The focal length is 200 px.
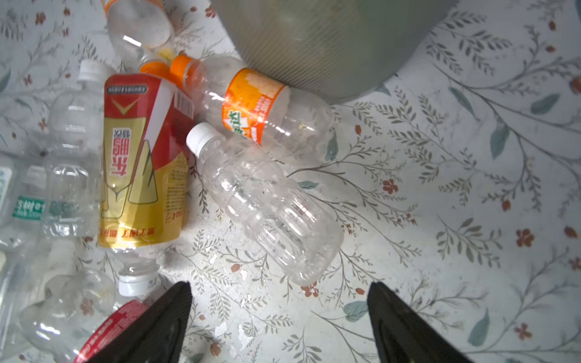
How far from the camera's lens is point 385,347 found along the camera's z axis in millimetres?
81

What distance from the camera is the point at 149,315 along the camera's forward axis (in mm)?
72

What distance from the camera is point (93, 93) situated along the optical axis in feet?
0.650

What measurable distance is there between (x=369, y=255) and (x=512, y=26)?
26.5 centimetres

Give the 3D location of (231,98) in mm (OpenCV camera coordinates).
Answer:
(-41, -62, 172)

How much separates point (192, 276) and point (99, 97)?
193mm

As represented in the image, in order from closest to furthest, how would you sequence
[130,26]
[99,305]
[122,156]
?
[122,156]
[130,26]
[99,305]

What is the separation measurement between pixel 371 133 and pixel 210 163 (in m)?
0.164

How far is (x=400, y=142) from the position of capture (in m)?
0.212

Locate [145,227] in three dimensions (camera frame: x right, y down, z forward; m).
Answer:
(-0.113, 0.039, 0.172)

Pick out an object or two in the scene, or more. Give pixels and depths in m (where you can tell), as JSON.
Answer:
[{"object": "bin", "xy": [314, 38], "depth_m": 0.135}, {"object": "clear bottle", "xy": [270, 213]}, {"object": "table", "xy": [455, 220], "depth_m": 0.200}]

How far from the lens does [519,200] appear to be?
19.6cm

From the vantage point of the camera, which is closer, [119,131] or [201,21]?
[119,131]

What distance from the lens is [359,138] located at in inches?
8.50

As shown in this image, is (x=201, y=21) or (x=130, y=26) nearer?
(x=130, y=26)

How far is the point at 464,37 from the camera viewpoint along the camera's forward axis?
0.214 m

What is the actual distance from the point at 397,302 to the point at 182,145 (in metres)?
0.202

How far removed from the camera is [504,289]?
190 millimetres
